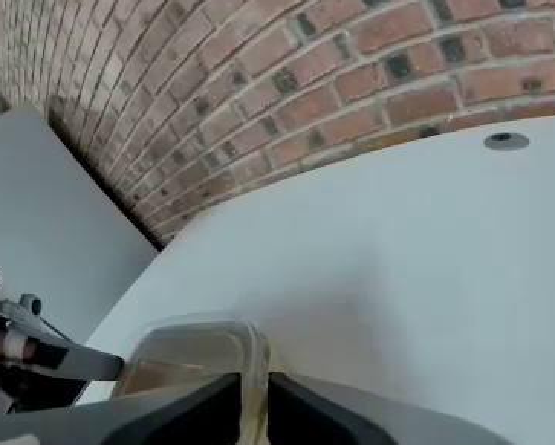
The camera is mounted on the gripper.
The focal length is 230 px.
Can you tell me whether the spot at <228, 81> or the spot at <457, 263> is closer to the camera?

spot at <457, 263>

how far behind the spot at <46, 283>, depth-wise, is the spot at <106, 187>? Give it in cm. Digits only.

33.5

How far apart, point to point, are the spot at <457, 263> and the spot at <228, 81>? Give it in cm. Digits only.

46.4

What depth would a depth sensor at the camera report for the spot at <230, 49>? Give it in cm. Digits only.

37.7

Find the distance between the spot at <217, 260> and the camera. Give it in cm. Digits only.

37.3

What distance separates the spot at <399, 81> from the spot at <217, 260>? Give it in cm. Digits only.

40.2

